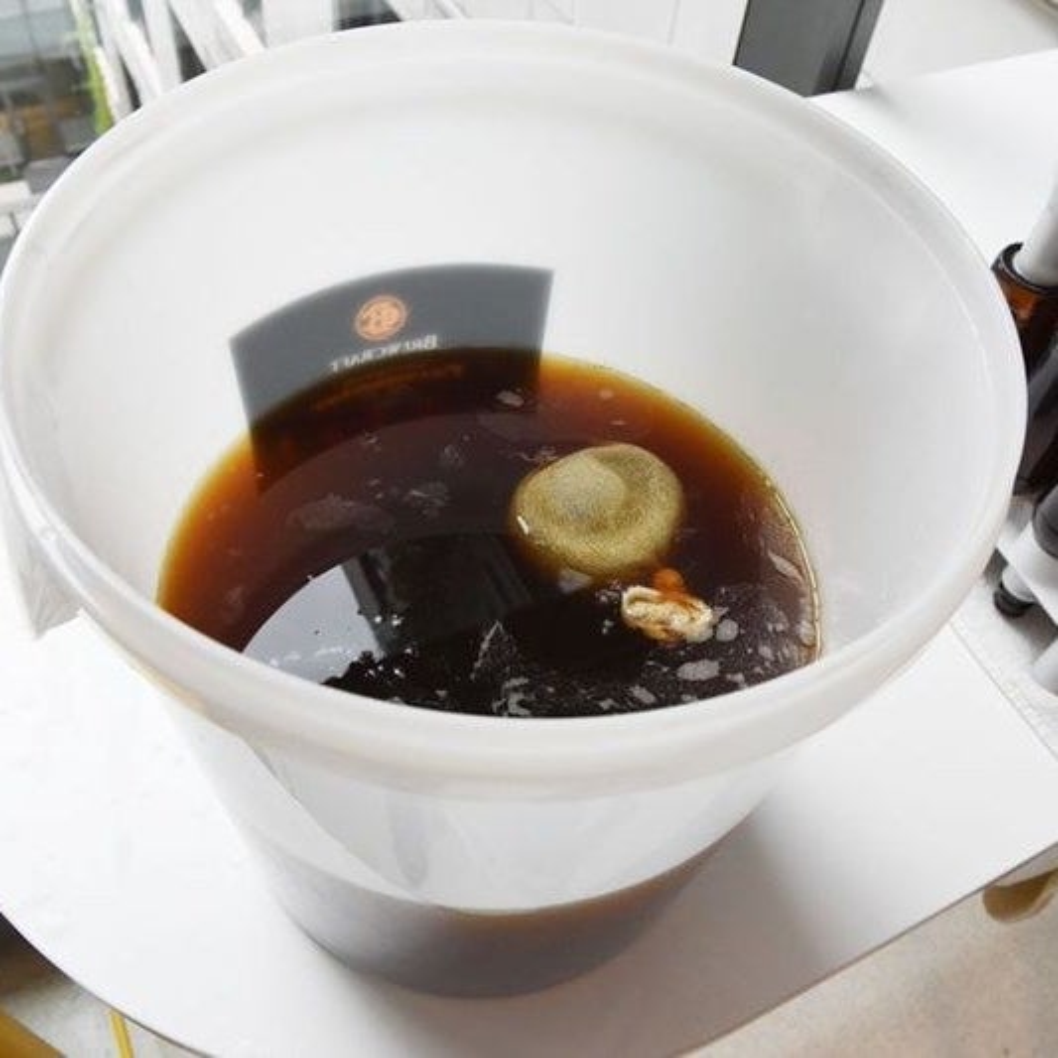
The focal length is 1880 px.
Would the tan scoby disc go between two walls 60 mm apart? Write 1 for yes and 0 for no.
0
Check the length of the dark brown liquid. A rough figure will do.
Measured end to end, the dark brown liquid is approximately 260 mm.
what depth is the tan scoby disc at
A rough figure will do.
The camera depth at the tan scoby disc is 797 mm.
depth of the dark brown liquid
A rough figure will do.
From the lens, the dark brown liquid is about 778 mm away.
